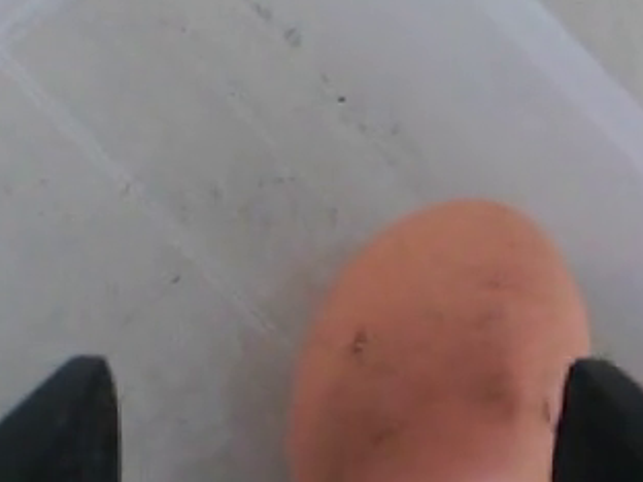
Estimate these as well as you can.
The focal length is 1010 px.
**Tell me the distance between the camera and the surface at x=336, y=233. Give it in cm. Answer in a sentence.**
The surface at x=336, y=233 appears at a camera distance of 18.5cm.

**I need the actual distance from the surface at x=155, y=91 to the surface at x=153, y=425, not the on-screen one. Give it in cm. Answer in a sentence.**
The surface at x=155, y=91 and the surface at x=153, y=425 sit about 5.8cm from each other.

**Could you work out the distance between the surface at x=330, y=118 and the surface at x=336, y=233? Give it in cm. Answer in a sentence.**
Taking depth into account, the surface at x=330, y=118 and the surface at x=336, y=233 are 2.2cm apart.

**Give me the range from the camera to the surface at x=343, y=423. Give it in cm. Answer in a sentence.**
The picture puts the surface at x=343, y=423 at a depth of 13.3cm.

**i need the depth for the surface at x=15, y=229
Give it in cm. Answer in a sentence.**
Along the camera's viewing axis, the surface at x=15, y=229 is 17.2cm out.

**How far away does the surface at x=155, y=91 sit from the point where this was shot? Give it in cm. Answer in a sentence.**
The surface at x=155, y=91 lies at roughly 18.2cm from the camera.

